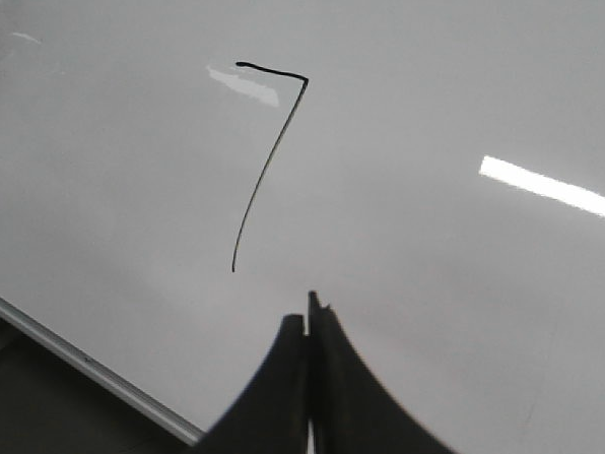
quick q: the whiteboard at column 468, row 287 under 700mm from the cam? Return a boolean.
true
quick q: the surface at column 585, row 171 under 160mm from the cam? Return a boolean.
false
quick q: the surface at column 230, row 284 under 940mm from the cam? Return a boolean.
true
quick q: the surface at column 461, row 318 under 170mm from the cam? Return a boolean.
false
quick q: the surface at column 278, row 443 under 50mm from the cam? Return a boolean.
false
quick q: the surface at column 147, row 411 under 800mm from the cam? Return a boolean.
true
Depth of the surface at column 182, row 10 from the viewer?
~430mm
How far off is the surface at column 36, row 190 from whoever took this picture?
~492mm
